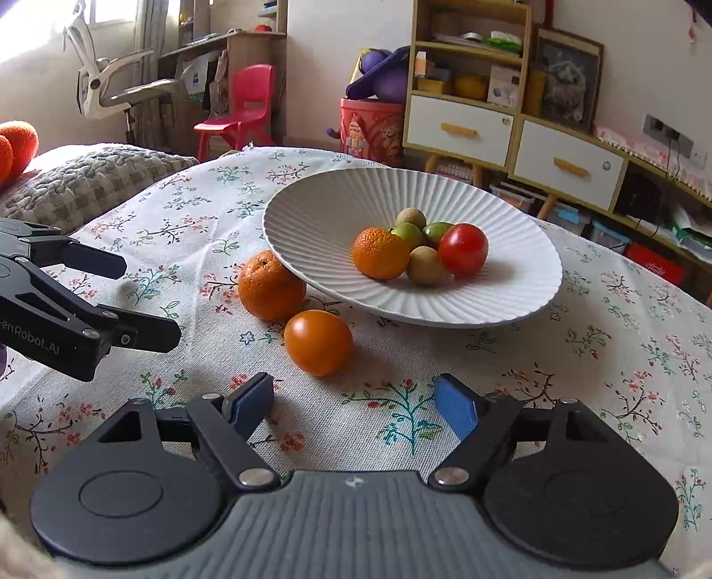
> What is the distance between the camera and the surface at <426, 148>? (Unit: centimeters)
105.0 cm
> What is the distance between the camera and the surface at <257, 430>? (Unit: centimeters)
13.7 cm
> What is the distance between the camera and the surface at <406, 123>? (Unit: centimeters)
102.1 cm
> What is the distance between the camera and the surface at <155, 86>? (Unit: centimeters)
114.4 cm
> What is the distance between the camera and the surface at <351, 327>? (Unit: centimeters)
18.8 cm
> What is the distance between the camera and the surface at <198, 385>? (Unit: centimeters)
15.2 cm
